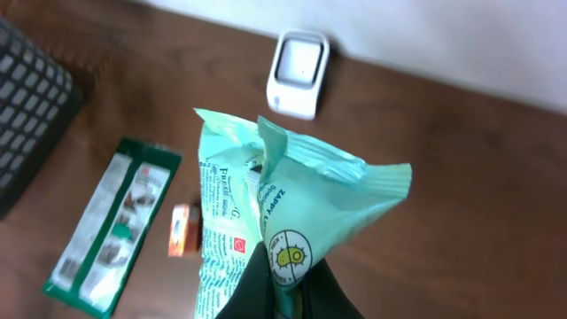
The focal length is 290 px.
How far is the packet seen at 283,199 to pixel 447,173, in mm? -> About 471 mm.
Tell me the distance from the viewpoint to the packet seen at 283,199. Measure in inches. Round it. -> About 3 in.
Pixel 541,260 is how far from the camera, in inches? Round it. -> About 16 in.
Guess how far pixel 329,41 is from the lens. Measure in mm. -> About 530 mm.
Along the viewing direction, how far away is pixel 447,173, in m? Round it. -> About 0.47 m.
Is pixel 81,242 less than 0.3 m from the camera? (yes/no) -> No.
